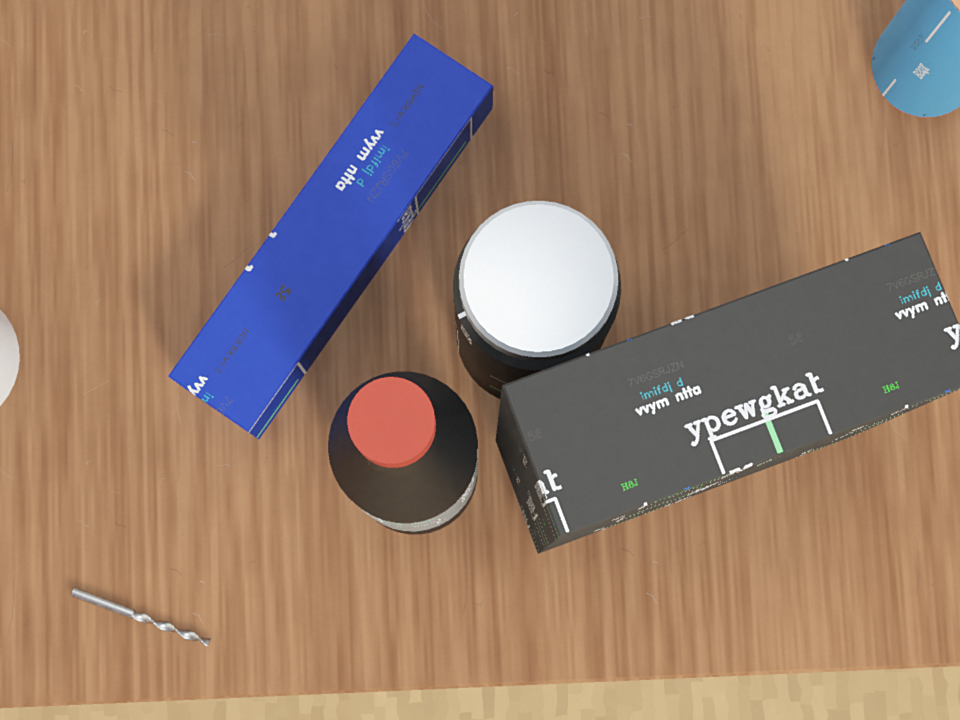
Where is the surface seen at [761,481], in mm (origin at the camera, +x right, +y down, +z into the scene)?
(136, 59, 798)

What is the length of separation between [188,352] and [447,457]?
187 millimetres

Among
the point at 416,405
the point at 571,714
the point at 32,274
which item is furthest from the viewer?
the point at 571,714

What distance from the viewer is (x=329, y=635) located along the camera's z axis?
78.7cm

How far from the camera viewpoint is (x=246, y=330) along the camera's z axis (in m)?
0.769

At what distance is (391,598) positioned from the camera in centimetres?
78.9

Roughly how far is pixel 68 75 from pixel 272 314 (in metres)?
0.172

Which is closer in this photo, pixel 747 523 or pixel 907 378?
pixel 907 378

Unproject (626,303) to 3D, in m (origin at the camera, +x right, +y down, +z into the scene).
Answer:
(0.072, -0.028, 0.810)

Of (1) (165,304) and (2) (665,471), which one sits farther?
(1) (165,304)

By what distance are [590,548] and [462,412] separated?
166mm

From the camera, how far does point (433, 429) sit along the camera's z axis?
1.866 ft

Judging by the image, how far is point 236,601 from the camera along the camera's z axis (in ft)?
2.588

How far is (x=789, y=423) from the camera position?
1.943ft

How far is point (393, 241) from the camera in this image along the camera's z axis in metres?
0.800

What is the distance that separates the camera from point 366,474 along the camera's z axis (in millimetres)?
628

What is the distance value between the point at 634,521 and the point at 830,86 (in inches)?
9.39
